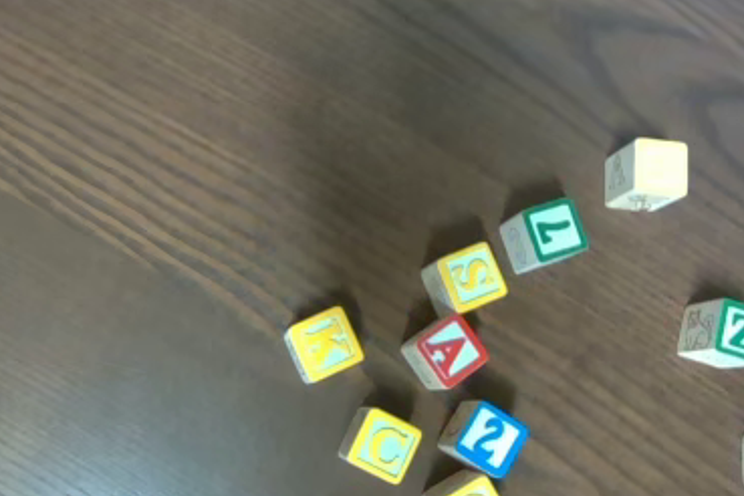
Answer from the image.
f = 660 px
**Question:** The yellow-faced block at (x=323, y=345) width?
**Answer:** 3.1 centimeters

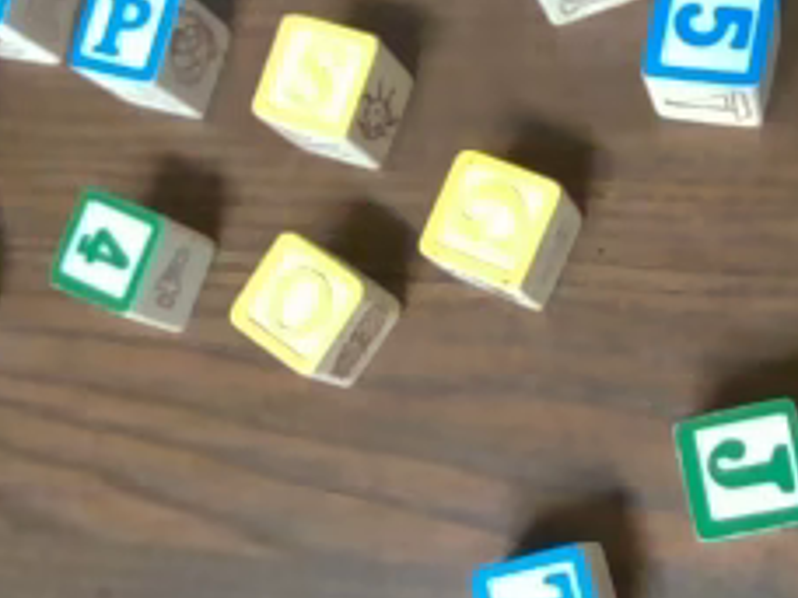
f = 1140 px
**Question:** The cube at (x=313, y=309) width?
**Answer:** 3.8 centimeters

